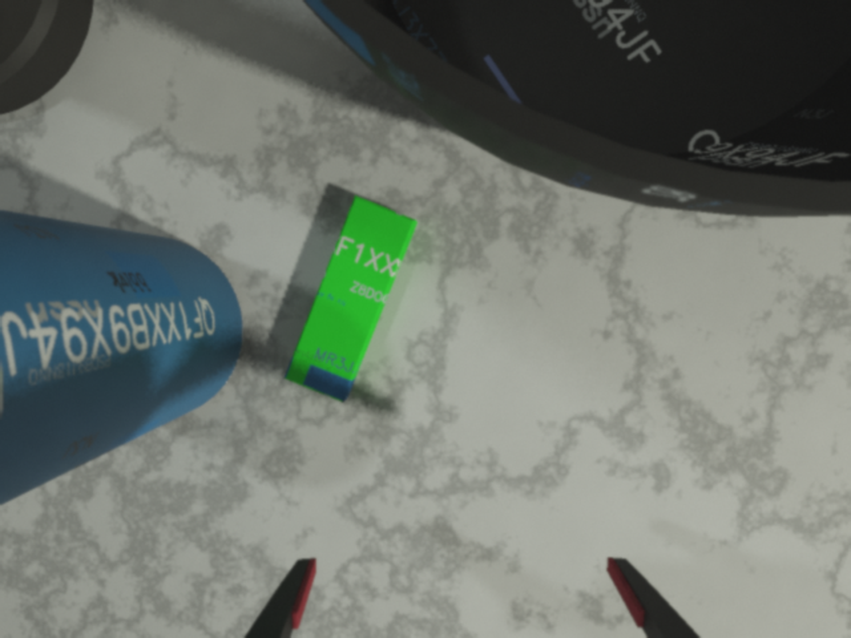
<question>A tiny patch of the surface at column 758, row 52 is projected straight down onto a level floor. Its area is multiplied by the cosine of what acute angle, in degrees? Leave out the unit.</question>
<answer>0</answer>
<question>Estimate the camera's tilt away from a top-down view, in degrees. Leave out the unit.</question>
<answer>4</answer>
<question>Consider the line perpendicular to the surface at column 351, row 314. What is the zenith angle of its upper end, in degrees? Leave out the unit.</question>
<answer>0</answer>
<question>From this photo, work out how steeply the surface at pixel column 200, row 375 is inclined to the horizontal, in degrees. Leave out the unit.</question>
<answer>90</answer>
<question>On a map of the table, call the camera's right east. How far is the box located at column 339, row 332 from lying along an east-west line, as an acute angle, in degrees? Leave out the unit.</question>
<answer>68</answer>
